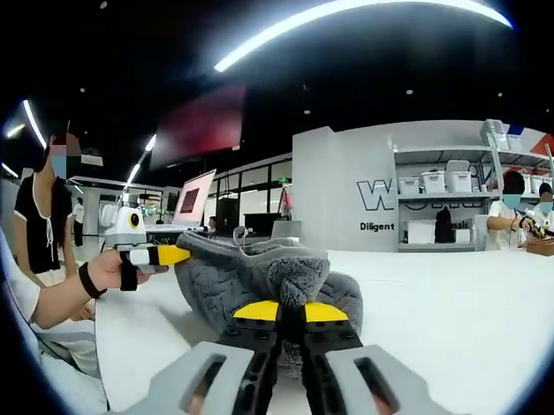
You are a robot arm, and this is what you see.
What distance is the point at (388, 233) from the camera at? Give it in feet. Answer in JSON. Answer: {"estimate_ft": 7.5}
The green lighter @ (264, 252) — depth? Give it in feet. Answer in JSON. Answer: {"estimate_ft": null}
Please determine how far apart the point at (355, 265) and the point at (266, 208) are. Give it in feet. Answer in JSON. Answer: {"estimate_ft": 11.8}
